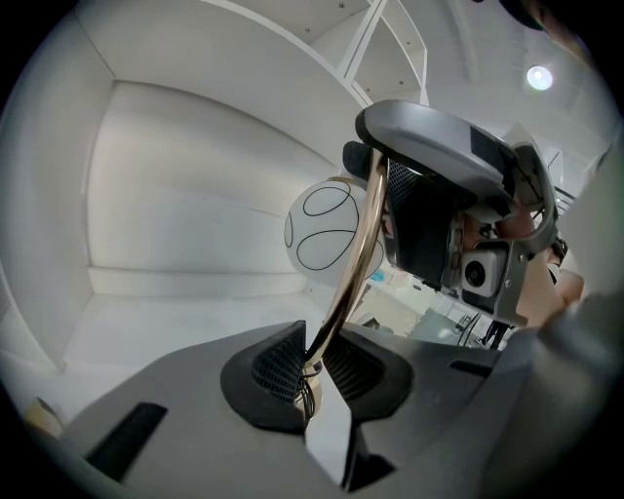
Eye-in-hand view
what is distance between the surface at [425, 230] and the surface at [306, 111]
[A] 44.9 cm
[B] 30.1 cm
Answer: [B]
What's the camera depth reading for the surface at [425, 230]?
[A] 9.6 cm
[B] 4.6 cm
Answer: [A]
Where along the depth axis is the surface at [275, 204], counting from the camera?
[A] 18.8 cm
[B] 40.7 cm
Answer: [B]
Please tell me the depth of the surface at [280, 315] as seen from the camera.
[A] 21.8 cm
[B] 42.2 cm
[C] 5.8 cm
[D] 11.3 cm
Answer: [B]
